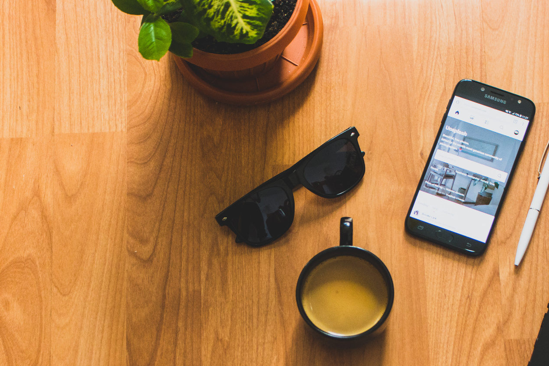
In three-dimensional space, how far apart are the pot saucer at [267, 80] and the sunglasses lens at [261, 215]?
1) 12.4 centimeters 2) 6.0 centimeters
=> 1
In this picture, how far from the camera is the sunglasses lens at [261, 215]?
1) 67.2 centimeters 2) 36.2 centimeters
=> 1
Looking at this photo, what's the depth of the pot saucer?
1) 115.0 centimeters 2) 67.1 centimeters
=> 2
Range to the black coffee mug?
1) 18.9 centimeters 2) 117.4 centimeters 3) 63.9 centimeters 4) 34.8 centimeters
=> 3
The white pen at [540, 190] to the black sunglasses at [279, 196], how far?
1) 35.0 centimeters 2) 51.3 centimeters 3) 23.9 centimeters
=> 3
